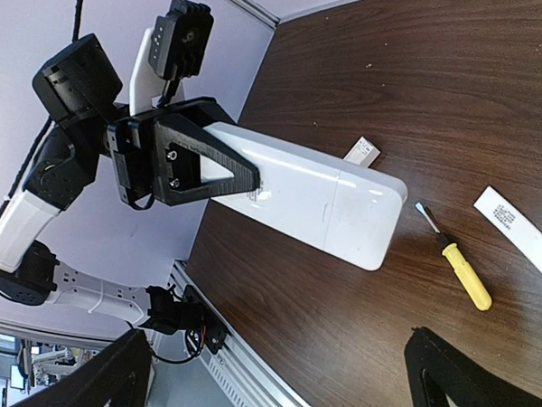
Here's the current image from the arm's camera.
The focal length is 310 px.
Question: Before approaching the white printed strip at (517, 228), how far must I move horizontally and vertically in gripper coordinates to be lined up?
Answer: Aligning the claw with the white printed strip at (517, 228) in gripper coordinates takes 25.0 cm to the right and 5.0 cm down.

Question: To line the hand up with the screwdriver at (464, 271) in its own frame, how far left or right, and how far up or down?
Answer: The sideways and vertical offset from the gripper's axis to the screwdriver at (464, 271) is 19.7 cm to the right and 10.1 cm down.

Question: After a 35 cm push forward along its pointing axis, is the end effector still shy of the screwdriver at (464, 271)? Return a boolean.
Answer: false

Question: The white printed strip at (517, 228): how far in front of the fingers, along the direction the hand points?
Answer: The approach depth from the fingertips to the white printed strip at (517, 228) is about 14.7 cm.

